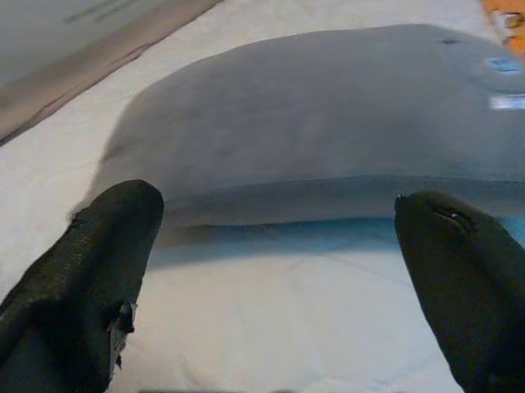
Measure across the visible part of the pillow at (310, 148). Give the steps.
Actual size: about 16.7 cm
Opposite edges: (307, 34), (313, 219)
Size in pixels = sqrt((313 - 307)^2 + (219 - 34)^2) = 185 px
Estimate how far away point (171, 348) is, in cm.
30.6
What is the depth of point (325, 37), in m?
0.332
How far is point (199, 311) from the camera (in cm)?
31.8
